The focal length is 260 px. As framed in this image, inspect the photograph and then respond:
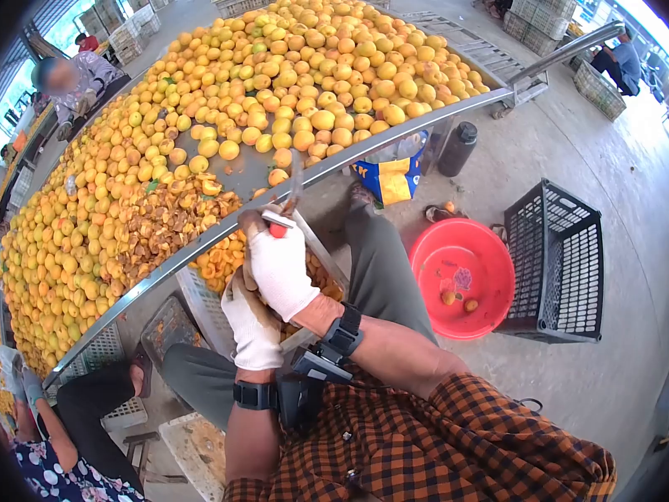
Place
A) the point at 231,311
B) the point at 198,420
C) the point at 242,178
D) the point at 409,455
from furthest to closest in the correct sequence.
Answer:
the point at 198,420, the point at 242,178, the point at 231,311, the point at 409,455

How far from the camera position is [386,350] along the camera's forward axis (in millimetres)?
253

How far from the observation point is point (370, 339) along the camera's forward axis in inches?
10.13

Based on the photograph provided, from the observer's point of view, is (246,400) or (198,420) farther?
(198,420)

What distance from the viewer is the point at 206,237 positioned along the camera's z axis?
0.41m

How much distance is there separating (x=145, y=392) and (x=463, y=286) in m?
1.33

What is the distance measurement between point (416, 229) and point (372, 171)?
27.8 centimetres

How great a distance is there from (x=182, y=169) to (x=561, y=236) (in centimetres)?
141.6

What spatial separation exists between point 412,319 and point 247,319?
0.27 meters

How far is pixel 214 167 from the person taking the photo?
52.0cm

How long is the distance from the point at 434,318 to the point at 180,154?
2.914ft

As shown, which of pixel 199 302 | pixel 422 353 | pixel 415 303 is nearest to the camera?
pixel 422 353

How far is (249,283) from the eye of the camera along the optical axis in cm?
28.9

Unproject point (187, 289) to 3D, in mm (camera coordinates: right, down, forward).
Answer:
(-382, 99, 582)

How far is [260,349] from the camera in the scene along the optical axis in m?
0.28

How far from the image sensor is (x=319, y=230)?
0.91m

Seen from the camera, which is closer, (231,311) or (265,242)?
(265,242)

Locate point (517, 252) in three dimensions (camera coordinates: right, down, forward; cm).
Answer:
(65.6, 0.7, 75.5)

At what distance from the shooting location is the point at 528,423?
4.80 inches

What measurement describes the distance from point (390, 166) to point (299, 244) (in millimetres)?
560

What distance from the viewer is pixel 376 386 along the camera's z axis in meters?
0.36

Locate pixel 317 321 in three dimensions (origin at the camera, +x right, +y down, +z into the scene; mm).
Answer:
(-19, 75, 263)

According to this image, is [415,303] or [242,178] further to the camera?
[242,178]
